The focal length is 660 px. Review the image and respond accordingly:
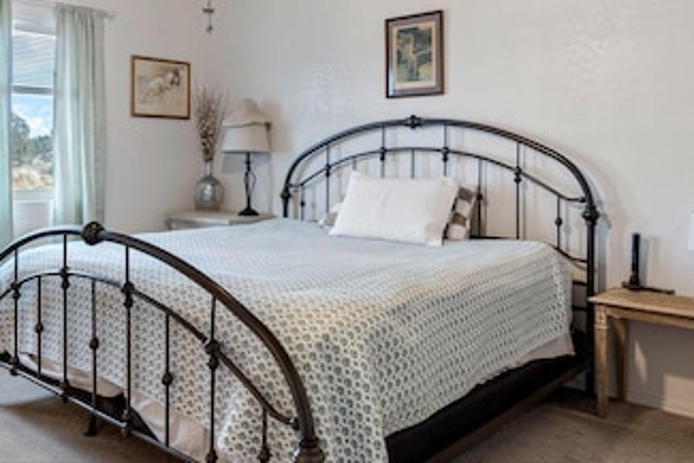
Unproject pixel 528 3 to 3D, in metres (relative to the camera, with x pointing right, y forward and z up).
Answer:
(0.98, 3.65, 1.26)

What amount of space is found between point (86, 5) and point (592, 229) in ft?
11.4

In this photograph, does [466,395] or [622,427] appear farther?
[622,427]

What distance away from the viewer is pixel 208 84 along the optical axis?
5.15m

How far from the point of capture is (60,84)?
415 centimetres

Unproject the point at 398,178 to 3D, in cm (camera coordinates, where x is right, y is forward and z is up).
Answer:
(29, 401, 33)

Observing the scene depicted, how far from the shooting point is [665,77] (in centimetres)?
332

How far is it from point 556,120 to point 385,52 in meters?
1.16

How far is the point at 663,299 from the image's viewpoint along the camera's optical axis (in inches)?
127

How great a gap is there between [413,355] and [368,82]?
2550 millimetres

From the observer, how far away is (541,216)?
3.75m

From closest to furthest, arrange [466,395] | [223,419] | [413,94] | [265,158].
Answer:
[223,419], [466,395], [413,94], [265,158]

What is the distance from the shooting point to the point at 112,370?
93.0 inches

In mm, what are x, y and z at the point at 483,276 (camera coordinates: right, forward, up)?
(523, 2725, -165)

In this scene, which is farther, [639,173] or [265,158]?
[265,158]

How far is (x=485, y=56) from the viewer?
3.84m

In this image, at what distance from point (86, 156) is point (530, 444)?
3173 mm

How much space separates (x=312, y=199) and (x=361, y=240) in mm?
1181

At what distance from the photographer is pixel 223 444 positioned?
6.29 feet

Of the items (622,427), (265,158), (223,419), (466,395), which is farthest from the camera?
(265,158)

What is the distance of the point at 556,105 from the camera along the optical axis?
3.64m

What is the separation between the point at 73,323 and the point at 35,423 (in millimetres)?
654

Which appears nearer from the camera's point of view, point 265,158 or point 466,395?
point 466,395
